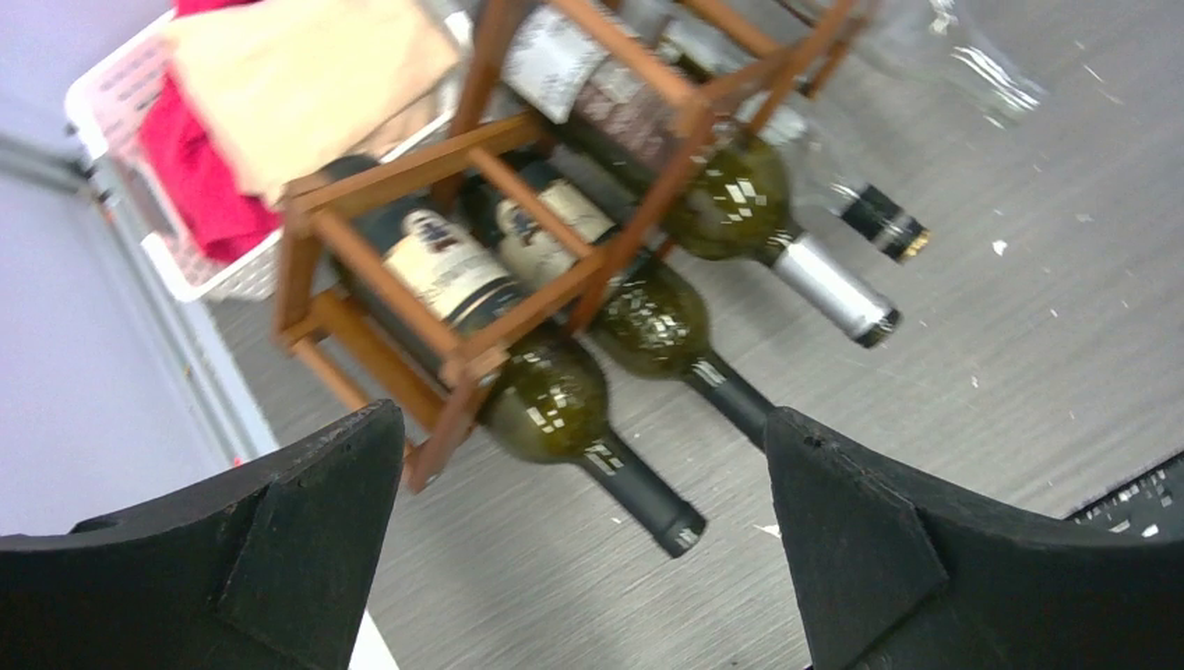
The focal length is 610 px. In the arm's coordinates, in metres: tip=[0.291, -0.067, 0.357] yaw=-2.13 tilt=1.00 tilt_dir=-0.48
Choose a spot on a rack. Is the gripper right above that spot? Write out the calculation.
Rack: at (528, 323)
Going straight down, the gripper lands at: (643, 412)
Error right in the image ≈ -0.047 m
Error up in the image ≈ 0.044 m
Image right, in the arm's axes = (cos(yaw), sin(yaw)) = (cos(-2.13), sin(-2.13)) = (-0.531, -0.848)
Image up, in the arm's axes = (-sin(yaw), cos(yaw)) = (0.848, -0.531)
Move = error right × image right + error up × image up = -0.047 × (-0.531, -0.848) + 0.044 × (0.848, -0.531) = (0.062, 0.016) m
Target = tip + move = (0.291, -0.067) + (0.062, 0.016) = (0.353, -0.051) m
Length of the move = √(0.062² + 0.016²) = 0.064 m
Lined up (within 0.02 m)? 0.064 ≥ 0.02, so no
